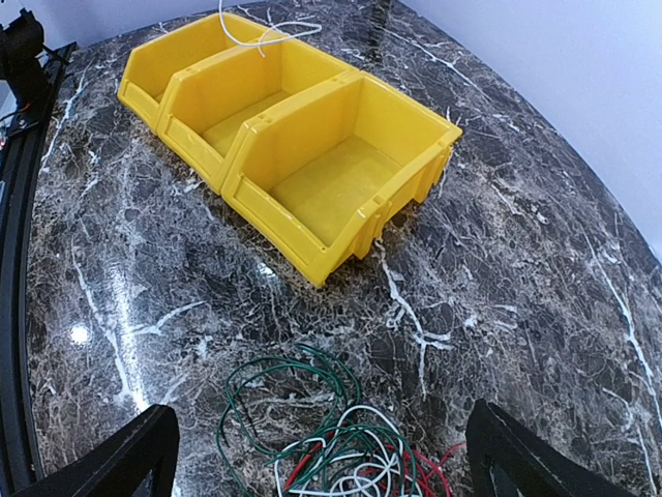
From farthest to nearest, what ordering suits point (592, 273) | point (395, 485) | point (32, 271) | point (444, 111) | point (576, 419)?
point (444, 111) > point (592, 273) > point (32, 271) > point (576, 419) > point (395, 485)

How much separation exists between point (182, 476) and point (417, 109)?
13.90 inches

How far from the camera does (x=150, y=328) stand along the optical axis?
256 millimetres

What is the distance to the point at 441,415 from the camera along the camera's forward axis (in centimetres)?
23.6

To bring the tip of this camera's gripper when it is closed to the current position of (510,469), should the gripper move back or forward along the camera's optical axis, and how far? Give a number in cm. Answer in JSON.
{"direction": "back", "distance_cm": 2.5}

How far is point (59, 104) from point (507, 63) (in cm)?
74.1

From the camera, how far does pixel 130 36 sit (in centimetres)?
52.4

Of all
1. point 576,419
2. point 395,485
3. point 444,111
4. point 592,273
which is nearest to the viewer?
point 395,485

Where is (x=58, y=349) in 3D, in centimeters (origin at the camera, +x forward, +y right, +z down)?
(23.7, -22.4, 8.5)

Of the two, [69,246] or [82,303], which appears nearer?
[82,303]

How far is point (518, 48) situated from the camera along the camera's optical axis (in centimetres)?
46.8

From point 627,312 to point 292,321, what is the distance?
360 millimetres

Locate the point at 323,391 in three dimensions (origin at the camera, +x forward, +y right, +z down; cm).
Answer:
(24.2, 0.1, 10.3)

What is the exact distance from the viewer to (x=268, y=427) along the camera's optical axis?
0.743ft

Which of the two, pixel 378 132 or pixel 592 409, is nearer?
pixel 592 409

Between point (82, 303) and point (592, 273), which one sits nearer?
point (82, 303)

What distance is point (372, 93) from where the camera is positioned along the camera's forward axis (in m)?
0.32

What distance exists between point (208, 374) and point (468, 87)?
0.50 meters

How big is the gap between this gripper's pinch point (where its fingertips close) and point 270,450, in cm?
15.6

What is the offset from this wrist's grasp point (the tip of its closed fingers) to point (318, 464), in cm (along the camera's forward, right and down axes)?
(11.6, -0.3, 9.3)

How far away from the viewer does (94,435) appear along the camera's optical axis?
0.21m

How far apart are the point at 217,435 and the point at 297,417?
5.8 cm

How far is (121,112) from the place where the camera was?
1.297 feet

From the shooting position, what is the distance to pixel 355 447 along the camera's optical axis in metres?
0.22

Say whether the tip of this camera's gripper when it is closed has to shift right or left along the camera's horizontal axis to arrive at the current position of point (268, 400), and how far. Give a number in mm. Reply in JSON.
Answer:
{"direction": "left", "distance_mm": 38}

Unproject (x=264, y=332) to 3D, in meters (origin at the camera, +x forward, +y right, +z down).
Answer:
(0.263, -0.043, 0.064)

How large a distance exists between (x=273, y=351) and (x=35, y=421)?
0.22 m
